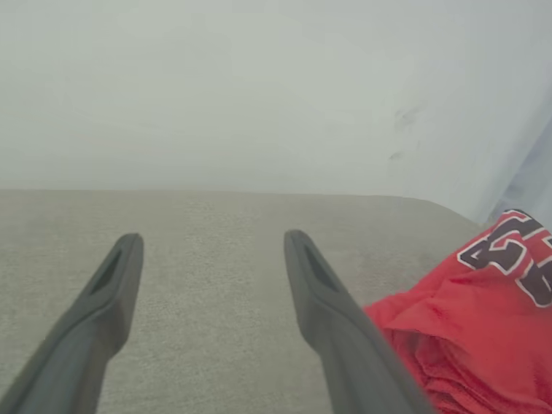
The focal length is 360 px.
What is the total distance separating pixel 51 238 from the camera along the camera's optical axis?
0.295 meters

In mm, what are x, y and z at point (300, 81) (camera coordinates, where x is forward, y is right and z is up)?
(675, 43, 230)

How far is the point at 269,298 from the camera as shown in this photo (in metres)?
0.304

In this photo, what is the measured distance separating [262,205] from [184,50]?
288 millimetres

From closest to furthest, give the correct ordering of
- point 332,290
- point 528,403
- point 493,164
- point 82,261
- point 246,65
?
point 332,290 < point 528,403 < point 82,261 < point 246,65 < point 493,164

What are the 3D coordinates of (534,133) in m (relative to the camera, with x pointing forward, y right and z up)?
(1.114, 0.745, 0.214)

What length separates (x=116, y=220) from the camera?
348mm

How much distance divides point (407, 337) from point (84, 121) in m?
0.531

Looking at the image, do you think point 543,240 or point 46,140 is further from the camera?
point 46,140

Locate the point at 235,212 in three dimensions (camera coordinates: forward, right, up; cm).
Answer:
(42.9, -4.8, -0.6)

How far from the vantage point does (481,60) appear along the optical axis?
859mm

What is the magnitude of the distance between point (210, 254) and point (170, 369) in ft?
0.434

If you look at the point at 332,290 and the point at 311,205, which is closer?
the point at 332,290

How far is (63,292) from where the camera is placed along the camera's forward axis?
0.243m

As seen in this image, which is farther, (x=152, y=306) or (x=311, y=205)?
(x=311, y=205)

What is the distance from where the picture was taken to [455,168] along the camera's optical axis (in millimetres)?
1025

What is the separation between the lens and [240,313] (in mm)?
279

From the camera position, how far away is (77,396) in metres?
0.059

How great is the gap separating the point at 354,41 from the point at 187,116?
337 mm

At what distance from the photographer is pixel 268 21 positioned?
593mm

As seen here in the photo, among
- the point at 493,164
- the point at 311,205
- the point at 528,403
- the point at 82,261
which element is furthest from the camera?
the point at 493,164

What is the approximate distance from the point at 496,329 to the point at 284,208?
0.888 ft

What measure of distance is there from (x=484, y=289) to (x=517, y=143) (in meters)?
0.989
